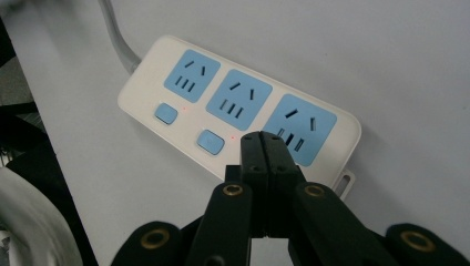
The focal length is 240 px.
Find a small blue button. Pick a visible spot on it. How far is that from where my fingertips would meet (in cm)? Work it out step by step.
Where the fingertips would meet: pixel (253, 147), depth ≈ 11.2 cm
Small blue button: pixel (211, 141), depth ≈ 15.3 cm
Ahead = object depth − fingertip depth = 15.3 − 11.2 = 4.1 cm
Right of the fingertips ≈ -2.4 cm
Down from the fingertips ≈ -0.1 cm
Total distance = √(ahead² + right² + down²) = √(4.1² + (-2.4)² + (-0.1)²) = 4.8 cm
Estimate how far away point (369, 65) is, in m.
0.164
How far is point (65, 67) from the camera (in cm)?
26.6
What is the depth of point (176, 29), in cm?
23.0
